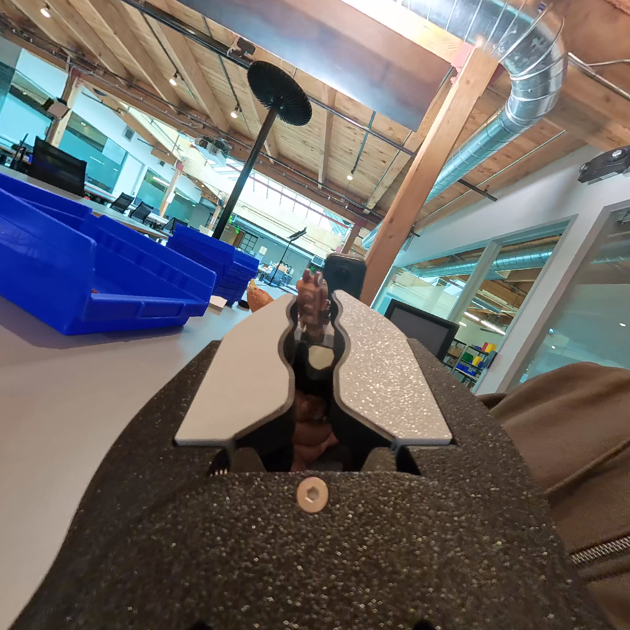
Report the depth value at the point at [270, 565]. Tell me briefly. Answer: The camera is separated from the point at [270, 565] by 4.1 centimetres.
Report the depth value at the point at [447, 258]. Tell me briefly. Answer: The camera is separated from the point at [447, 258] by 450.8 centimetres.
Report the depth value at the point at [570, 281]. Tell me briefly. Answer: The camera is separated from the point at [570, 281] by 190.8 centimetres.
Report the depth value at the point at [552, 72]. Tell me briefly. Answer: The camera is separated from the point at [552, 72] by 145.6 centimetres.
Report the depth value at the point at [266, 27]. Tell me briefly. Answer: The camera is separated from the point at [266, 27] by 192.4 centimetres.
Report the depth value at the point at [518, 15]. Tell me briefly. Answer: The camera is separated from the point at [518, 15] by 130.8 centimetres.
